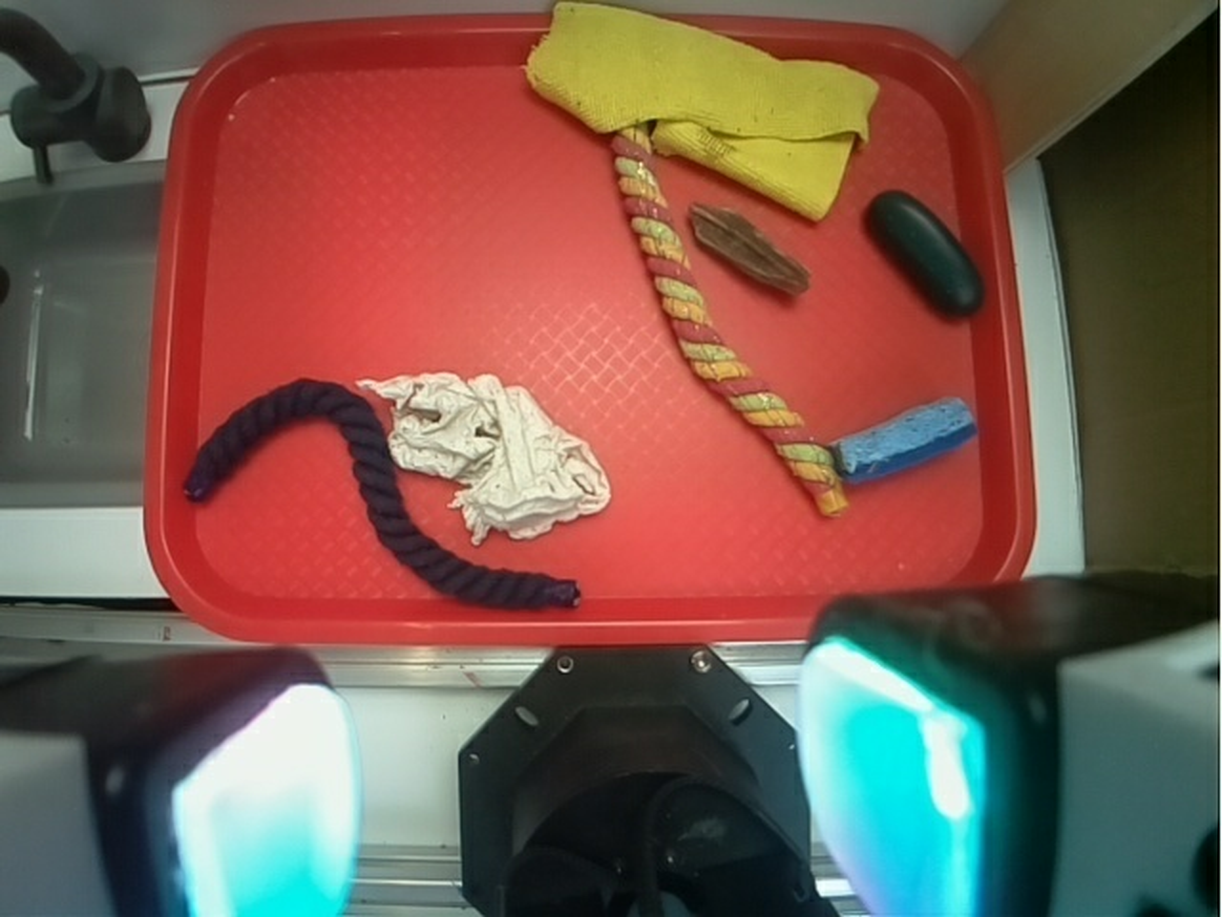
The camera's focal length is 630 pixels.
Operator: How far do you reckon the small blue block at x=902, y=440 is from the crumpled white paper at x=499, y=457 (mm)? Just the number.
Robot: 177
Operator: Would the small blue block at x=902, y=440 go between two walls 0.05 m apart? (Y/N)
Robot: Y
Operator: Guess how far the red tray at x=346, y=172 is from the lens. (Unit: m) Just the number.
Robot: 0.294
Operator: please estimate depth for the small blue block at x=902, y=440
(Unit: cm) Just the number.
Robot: 27.5
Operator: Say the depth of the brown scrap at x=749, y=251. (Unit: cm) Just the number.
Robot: 28.5
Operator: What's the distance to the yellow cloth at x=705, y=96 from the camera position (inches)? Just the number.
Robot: 11.1
